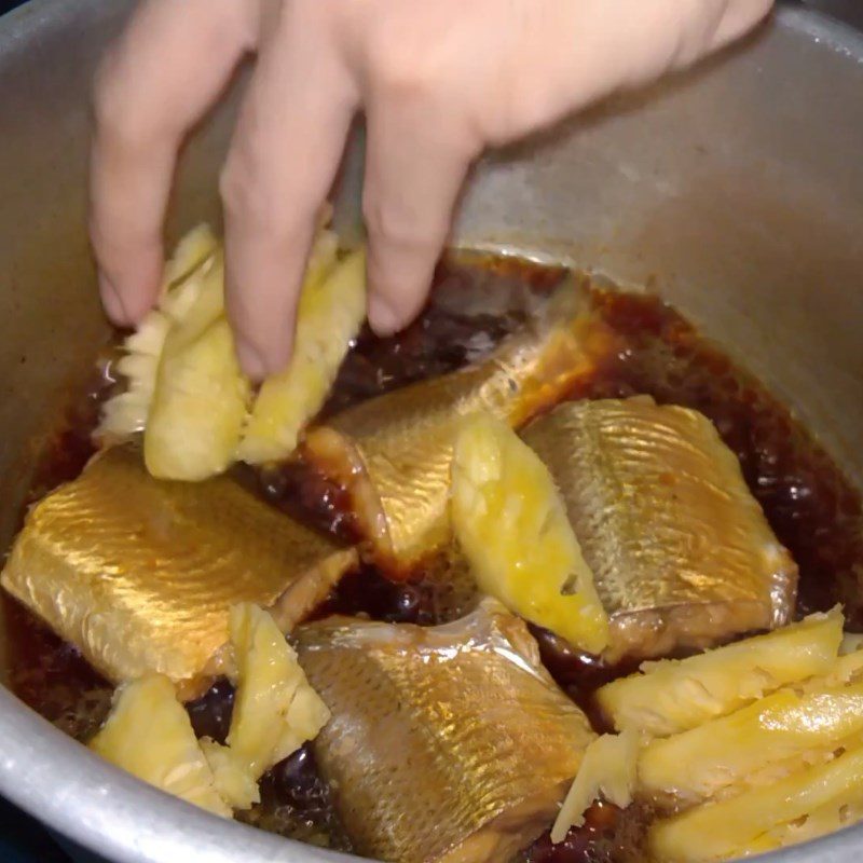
I'm wondering how far the pineapple chunk at 722,677 is from the fish piece at 432,413. Reply in plain English. Straight-line distance, the fish piece at 432,413 to the pineapple chunk at 722,677: 9.3 centimetres.
Are the camera and the pineapple chunk at 722,677 more than 29 centimetres apart? (Y/N) Y
Could you estimate how far pixel 512,666 is from the camera? Use a full sentence. Pixel 512,666 sits 36.3 centimetres from the camera.
Distance of the fish piece at 432,413 from the lens? Use a full sentence. From the viewpoint of this photo, the fish piece at 432,413 is 40.3 centimetres away.
Checking: how far is pixel 626,423 from pixel 512,666? Use a full sentence. Between pixel 626,423 and pixel 512,666, the distance is 6.9 centimetres.
pixel 510,266 or pixel 626,423 nearer to camera
Use a full sentence. Between pixel 626,423 and pixel 510,266, the nearer to the camera turns out to be pixel 626,423.
Work out how far pixel 484,478 is from the camera's viewpoint. Use a full sentence. Pixel 484,478 has a depth from the camera of 38.0 centimetres.
